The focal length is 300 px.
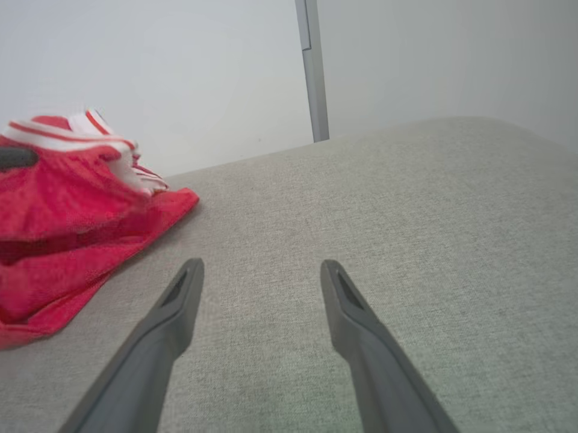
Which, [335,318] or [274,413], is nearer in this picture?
[335,318]

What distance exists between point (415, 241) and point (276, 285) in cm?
10.3

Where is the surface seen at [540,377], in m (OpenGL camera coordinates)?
(0.113, -0.073, -0.141)

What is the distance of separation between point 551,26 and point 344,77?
1.334ft

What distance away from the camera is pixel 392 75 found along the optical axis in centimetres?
59.0

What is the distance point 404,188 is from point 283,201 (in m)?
0.107

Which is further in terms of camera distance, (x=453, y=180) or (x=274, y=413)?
(x=453, y=180)

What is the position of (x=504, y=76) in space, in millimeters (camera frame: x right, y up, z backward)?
(431, 282, -625)

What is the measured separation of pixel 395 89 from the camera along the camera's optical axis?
0.606m

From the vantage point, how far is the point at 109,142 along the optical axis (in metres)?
0.204

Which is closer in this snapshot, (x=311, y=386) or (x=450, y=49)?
(x=311, y=386)

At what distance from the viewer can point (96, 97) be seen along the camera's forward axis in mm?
495

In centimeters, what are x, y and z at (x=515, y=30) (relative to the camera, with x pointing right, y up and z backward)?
(42.5, 35.0, -58.1)

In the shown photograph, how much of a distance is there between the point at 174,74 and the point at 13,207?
0.408 meters

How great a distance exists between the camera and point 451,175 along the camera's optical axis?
0.280 meters

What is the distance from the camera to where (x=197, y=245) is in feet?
0.809

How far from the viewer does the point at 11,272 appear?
185 millimetres

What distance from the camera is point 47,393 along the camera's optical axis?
16.4 cm

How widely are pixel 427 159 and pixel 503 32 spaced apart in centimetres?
47.4

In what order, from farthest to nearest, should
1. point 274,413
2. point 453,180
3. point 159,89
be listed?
point 159,89 > point 453,180 > point 274,413

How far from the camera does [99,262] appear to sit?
21.7cm

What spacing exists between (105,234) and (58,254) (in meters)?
0.035

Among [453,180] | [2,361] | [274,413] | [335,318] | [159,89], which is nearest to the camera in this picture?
[335,318]
